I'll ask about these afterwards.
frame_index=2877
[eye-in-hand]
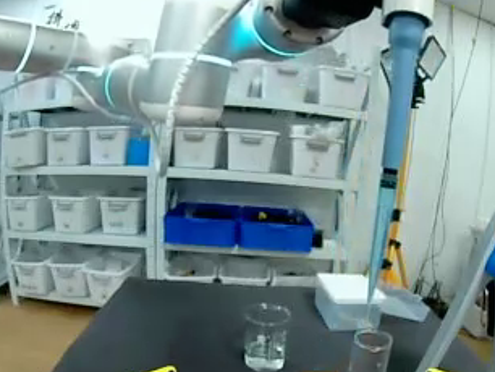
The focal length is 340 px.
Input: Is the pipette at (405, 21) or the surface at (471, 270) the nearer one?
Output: The pipette at (405, 21)
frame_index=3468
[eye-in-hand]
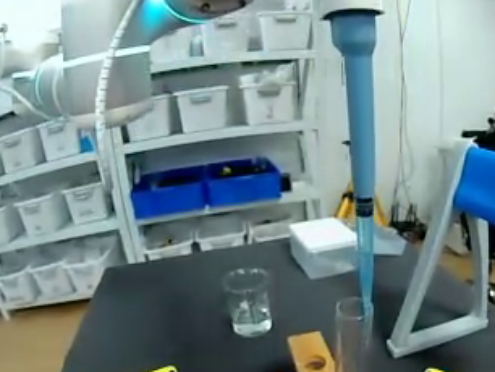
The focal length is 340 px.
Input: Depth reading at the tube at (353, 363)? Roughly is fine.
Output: Roughly 16 cm
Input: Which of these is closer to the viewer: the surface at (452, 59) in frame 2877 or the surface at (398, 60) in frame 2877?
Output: The surface at (398, 60) in frame 2877
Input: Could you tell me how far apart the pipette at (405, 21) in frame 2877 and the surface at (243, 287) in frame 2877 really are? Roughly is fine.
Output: Roughly 69 cm
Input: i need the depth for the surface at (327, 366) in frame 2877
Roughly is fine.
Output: Roughly 44 cm
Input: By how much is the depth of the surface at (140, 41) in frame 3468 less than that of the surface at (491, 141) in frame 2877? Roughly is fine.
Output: 204 cm
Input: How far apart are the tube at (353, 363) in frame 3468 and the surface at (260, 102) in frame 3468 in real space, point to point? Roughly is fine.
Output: Roughly 178 cm
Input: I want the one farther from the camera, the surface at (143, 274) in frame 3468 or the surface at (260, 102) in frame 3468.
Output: The surface at (260, 102) in frame 3468
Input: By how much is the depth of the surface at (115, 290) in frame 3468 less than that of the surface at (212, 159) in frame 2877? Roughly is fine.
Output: 133 cm
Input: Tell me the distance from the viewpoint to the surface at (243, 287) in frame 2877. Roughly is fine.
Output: Roughly 75 cm
